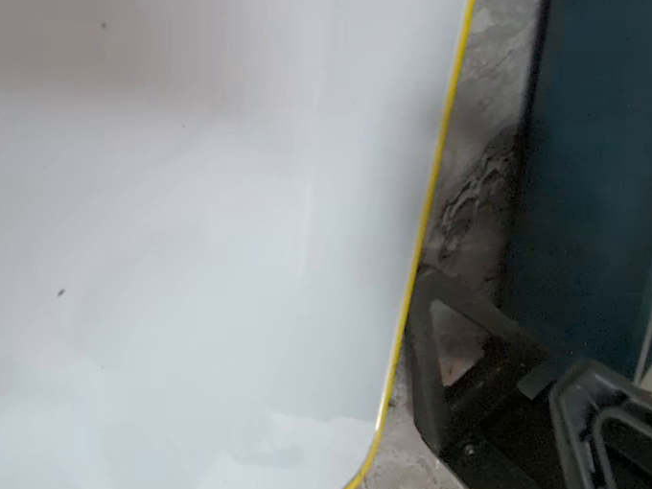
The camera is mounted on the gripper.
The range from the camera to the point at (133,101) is 13.3 cm.
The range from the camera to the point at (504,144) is 30.5 cm.
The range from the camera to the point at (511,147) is 31.0 cm.
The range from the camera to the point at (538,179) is 30.9 cm.
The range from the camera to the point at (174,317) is 16.5 cm.
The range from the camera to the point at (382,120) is 21.6 cm.
